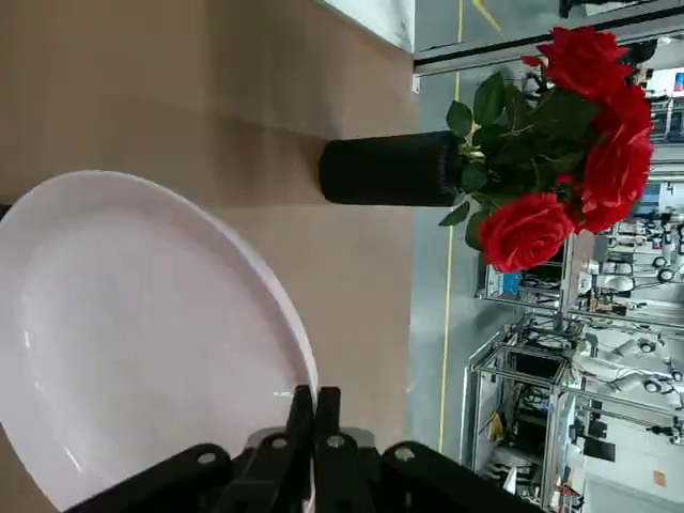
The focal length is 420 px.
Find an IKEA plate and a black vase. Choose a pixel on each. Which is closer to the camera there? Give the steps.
IKEA plate: pixel (140, 332), depth ≈ 18.0 cm
Black vase: pixel (387, 167), depth ≈ 53.2 cm
Depths: 18.0 < 53.2
Answer: IKEA plate
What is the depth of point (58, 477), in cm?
18.9
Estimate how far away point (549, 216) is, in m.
0.415
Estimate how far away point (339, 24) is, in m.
0.602
